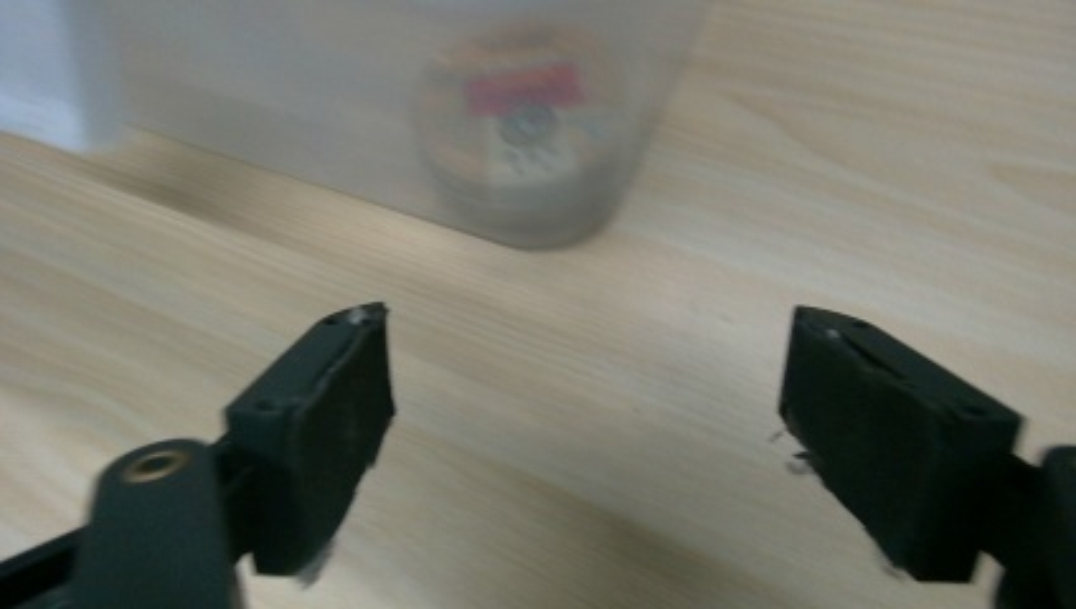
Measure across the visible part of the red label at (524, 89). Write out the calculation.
Physical size ≈ 3.6 cm
Opposite edges: (467, 97), (578, 82)
Apparent size = √((578 - 467)² + (97 - 82)²) = 112 px
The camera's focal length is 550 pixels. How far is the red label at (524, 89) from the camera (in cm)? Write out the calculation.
Distance = focal length × physical size / apparent size = 550 × 3.6 / 112 = 17.7 cm
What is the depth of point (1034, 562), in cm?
6.0
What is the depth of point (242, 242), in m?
0.195
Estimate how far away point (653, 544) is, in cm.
14.0
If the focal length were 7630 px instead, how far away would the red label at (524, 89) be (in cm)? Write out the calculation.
Distance = focal length × physical size / apparent size = 7630 × 3.6 / 112 = 245.2 cm
